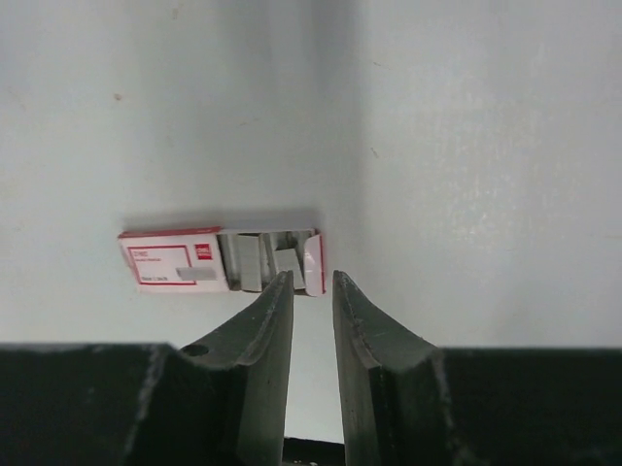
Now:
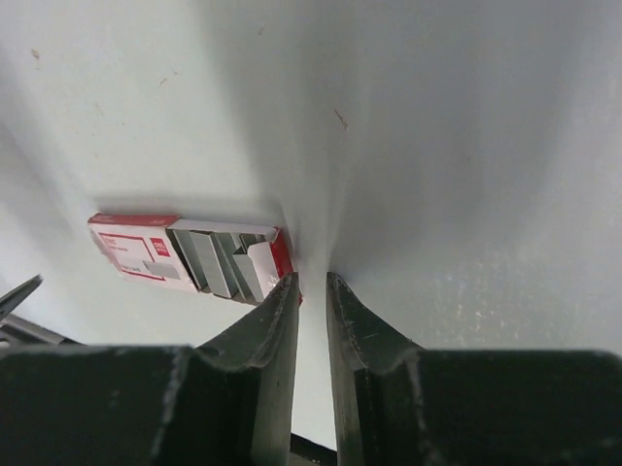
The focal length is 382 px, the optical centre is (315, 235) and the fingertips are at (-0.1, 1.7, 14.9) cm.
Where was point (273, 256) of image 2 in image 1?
[320, 248]
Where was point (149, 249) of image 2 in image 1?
[189, 256]
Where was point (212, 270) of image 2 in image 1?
[250, 268]
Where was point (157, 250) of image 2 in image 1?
[199, 255]
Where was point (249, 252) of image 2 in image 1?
[306, 244]
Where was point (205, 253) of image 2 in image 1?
[247, 253]
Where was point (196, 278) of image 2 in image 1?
[229, 278]
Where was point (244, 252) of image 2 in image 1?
[293, 246]
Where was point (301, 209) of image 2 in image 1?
[346, 211]
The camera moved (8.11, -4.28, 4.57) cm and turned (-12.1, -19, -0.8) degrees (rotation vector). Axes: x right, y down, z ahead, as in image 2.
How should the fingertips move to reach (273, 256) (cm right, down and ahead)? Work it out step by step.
Same point in image 1: (320, 248)
Lens distortion: small
With the camera's turn undone = (320, 248) rotated by (12.1, 19, 0.8) degrees = (454, 165)
Shift in x = 454 − 273 = 181 px
Pixels from centre = 454 − 315 = 139 px
Depth = (focal length × move right − pixels from centre × move ahead) ÷ shift = (382 × 8.11 − 139 × 4.57) ÷ 181 = (3098.02 − 635.23) ÷ 181 = 2462.79 ÷ 181 = 13.6 cm
Right of the camera = (x − centre x) × depth ÷ focal length = (273 − 315) × 13.6 ÷ 382 = -1.5 cm
Down from the camera = (y − centre y) × depth ÷ focal length = (256 − 235) × 13.6 ÷ 382 = 0.7 cm
From the fingertips = (right, down, depth) − fingertips = (-1.5, 0.7, 13.6) − (-0.1, 1.7, 14.9) = (-1.4, -1.0, -1.3) cm
Between the fingers? maybe
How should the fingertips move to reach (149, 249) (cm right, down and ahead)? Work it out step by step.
Same point in image 1: (189, 256)
Lens distortion: small
With the camera's turn undone = (189, 256) rotated by (12.1, 19, 0.8) degrees = (320, 174)
Shift in x = 320 − 149 = 171 px
Pixels from centre = 320 − 315 = 5 px
Depth = (focal length × move right − pixels from centre × move ahead) ÷ shift = (382 × 8.11 − 5 × 4.57) ÷ 171 = (3098.02 − 22.85) ÷ 171 = 3075.17 ÷ 171 = 18.0 cm
Right of the camera = (x − centre x) × depth ÷ focal length = (149 − 315) × 18.0 ÷ 382 = -7.8 cm
Down from the camera = (y − centre y) × depth ÷ focal length = (249 − 235) × 18.0 ÷ 382 = 0.7 cm
From the fingertips = (right, down, depth) − fingertips = (-7.8, 0.7, 18.0) − (-0.1, 1.7, 14.9) = (-7.7, -1.0, 3.1) cm
Between the fingers? no
